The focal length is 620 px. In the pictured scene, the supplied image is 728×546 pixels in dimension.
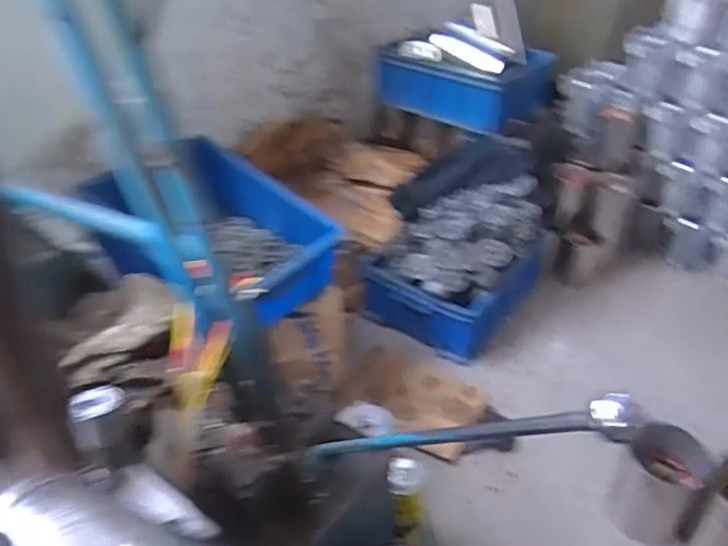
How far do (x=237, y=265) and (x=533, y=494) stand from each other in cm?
66.6

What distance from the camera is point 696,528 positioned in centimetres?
96.2

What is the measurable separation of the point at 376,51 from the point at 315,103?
0.259 metres

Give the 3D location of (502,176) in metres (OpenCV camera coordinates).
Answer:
(0.290, -0.203, 1.288)

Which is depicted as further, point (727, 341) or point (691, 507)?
point (727, 341)

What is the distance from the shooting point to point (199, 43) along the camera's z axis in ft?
4.341

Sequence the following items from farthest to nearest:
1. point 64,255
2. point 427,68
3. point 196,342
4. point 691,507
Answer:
point 427,68, point 64,255, point 691,507, point 196,342

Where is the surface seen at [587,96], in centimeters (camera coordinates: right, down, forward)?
(59.9, -47.4, 165.1)

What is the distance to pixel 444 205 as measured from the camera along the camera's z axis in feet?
4.223

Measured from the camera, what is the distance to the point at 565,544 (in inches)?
39.68

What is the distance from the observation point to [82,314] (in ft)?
3.138

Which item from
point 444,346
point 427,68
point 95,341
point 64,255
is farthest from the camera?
point 427,68

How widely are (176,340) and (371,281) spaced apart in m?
0.772

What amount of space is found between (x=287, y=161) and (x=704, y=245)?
3.627 ft

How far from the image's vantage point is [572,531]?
1007mm

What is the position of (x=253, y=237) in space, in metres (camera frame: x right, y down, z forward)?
(-0.214, -0.069, 1.197)

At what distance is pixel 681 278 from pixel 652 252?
105 millimetres

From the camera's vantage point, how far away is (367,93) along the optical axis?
173.1 centimetres

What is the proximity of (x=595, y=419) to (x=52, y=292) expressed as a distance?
85.4 centimetres

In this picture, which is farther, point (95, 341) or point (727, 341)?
point (727, 341)

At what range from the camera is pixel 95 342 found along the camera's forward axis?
2.593 ft

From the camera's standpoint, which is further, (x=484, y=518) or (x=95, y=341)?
(x=484, y=518)

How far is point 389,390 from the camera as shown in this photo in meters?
1.342
